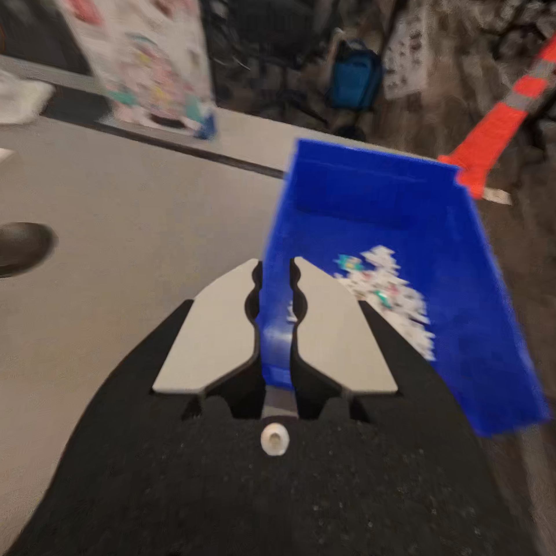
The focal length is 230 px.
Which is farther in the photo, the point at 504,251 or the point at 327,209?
the point at 504,251

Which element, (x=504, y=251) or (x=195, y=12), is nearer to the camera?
(x=195, y=12)

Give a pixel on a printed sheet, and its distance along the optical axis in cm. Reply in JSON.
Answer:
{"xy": [150, 60], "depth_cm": 37.2}

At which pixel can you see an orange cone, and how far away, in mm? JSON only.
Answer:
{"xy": [496, 120], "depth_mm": 1222}

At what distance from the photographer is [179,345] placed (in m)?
0.07

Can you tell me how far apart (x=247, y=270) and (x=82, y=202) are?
404mm

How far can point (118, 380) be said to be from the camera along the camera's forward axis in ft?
0.21

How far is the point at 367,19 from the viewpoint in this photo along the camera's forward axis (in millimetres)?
3093

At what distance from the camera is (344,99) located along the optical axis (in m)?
1.82

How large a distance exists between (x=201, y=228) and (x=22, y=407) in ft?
0.90

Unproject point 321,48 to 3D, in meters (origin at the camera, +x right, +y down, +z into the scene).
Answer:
(0.224, -1.193, 1.213)

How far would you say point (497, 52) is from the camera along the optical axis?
270.8 cm

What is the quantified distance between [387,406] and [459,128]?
2601mm

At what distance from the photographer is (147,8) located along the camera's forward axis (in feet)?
1.05

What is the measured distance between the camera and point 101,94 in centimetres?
52.5

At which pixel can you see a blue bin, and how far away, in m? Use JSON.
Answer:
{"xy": [376, 204], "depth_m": 0.356}

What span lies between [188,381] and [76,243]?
376 mm

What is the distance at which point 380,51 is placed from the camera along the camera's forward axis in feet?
4.22

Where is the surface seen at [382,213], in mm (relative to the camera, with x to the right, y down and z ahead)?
(163, -101, 364)
